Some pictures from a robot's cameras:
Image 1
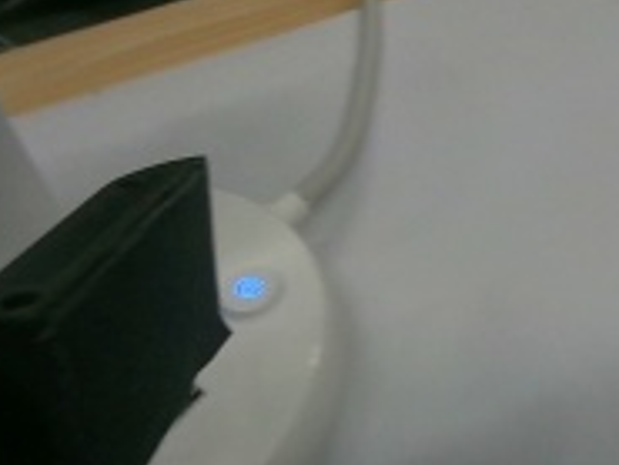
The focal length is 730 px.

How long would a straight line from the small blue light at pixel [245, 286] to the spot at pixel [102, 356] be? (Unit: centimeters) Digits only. 12.0
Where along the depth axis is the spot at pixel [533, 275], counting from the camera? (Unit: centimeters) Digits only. 21.4
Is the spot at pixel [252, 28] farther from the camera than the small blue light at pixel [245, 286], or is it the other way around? spot at pixel [252, 28]
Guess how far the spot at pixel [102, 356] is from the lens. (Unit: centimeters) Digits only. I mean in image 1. 7.5
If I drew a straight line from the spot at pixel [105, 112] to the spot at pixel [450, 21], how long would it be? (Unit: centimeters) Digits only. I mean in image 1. 15.1
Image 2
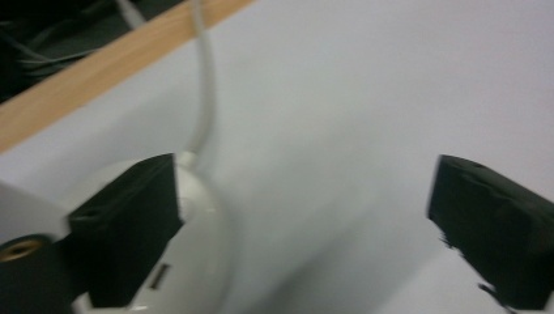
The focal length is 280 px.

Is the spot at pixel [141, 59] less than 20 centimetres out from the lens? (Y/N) N
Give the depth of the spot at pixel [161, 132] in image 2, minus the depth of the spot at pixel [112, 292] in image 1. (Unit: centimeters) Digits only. 14.8
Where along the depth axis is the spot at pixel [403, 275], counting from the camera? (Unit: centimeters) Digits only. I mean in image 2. 15.3
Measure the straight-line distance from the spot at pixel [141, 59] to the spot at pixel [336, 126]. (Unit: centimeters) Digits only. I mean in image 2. 21.0
